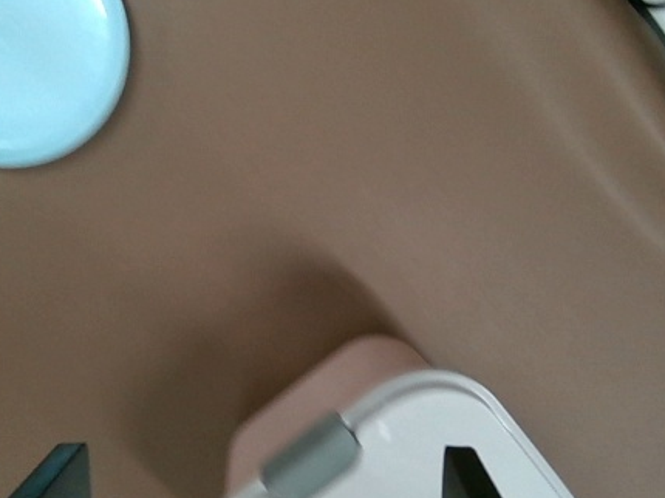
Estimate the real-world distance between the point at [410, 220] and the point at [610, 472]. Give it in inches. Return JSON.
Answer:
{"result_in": 13.9}
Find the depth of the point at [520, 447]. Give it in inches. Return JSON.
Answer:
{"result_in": 15.7}
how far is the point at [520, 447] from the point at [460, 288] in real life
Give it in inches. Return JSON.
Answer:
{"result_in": 7.0}
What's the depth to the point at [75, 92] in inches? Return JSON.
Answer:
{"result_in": 17.4}
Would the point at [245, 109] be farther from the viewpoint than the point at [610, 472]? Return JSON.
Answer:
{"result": false}
